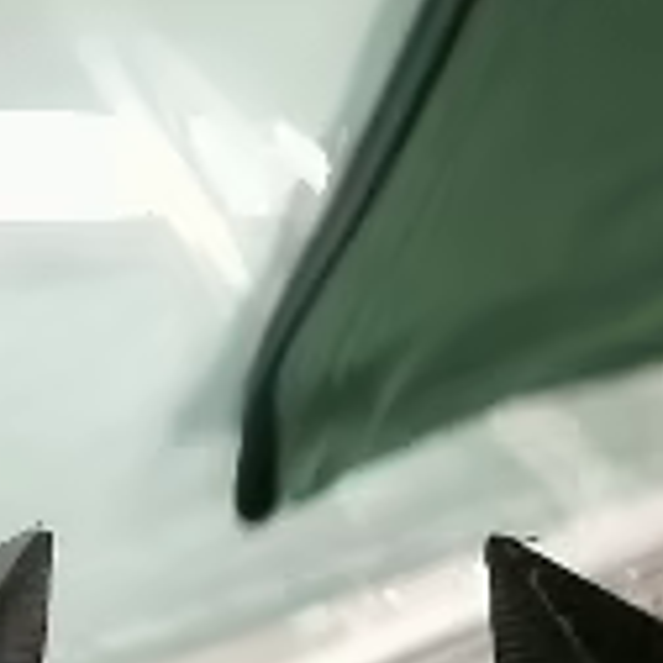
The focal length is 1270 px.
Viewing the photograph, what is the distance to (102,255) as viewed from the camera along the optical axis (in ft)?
0.611

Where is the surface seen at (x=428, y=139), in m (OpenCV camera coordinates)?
(0.016, -0.033, 0.217)

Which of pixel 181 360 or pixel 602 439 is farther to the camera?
pixel 602 439

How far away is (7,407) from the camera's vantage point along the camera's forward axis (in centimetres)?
19.5

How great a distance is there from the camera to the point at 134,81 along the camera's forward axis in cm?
16.9

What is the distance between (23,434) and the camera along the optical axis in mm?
202

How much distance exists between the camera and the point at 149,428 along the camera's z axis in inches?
8.76

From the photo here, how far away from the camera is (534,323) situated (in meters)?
0.291

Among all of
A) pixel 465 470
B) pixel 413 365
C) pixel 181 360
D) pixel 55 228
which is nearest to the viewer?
pixel 55 228

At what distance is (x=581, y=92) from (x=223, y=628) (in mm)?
147

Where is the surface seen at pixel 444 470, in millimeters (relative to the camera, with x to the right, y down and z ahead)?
(28, 35, 315)

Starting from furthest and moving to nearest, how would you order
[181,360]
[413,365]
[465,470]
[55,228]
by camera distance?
[465,470], [413,365], [181,360], [55,228]

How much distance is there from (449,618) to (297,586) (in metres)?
0.103

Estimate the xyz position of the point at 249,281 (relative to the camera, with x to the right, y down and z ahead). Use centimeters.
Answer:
(-1.4, -0.8, 21.2)

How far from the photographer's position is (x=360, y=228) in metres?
0.222

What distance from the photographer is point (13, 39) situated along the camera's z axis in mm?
153

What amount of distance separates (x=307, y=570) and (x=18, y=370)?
0.130 metres

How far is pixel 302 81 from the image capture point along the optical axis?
0.621 ft

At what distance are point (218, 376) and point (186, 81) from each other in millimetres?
65

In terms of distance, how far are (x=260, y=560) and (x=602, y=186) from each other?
0.110 metres

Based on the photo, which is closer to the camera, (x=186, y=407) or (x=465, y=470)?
(x=186, y=407)

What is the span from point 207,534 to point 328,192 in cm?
8.6

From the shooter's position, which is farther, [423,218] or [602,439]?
[602,439]
